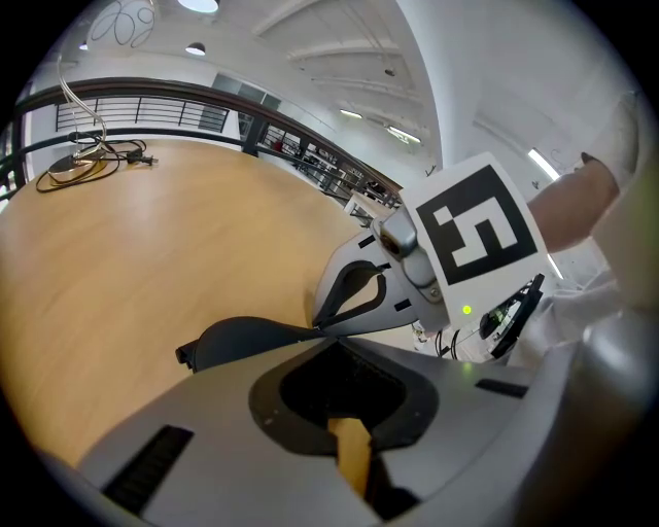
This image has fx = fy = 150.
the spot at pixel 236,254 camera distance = 0.189 meters
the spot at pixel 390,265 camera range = 0.122 meters
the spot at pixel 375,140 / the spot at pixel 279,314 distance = 6.658 meters
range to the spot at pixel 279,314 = 0.168 meters
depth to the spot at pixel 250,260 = 0.196 meters
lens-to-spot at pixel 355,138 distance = 4.972 meters
